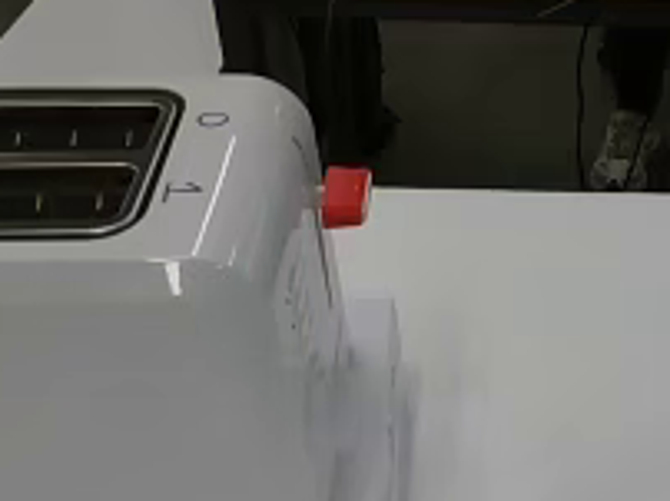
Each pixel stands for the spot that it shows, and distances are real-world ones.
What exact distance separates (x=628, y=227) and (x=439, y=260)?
5.58 inches

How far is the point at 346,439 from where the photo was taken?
0.529 meters

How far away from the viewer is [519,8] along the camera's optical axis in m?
1.103

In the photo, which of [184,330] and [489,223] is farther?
[489,223]

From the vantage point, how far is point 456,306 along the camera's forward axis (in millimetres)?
677

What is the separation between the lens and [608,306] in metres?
0.662

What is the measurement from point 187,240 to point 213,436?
9.0 centimetres

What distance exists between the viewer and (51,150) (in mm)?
454

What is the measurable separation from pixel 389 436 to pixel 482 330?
0.498 feet

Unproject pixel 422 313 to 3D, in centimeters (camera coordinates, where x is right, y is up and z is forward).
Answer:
(5.9, -4.3, 67.6)

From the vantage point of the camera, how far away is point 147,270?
0.378 meters

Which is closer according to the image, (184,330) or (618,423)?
(184,330)

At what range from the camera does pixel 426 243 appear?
0.731 m

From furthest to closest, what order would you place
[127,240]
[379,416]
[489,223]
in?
[489,223]
[379,416]
[127,240]

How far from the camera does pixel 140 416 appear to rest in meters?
0.419

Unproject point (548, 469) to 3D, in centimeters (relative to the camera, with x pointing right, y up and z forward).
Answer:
(12.3, -12.7, 56.9)

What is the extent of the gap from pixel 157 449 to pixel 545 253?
36.8 centimetres

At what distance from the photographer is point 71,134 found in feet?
1.525

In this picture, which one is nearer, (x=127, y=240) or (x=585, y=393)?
(x=127, y=240)

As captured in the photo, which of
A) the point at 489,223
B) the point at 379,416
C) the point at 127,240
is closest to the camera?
the point at 127,240

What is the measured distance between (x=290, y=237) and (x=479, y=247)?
1.051 feet

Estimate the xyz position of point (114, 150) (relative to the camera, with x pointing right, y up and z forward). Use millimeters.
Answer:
(-94, 42, 444)

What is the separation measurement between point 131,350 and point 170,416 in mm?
39
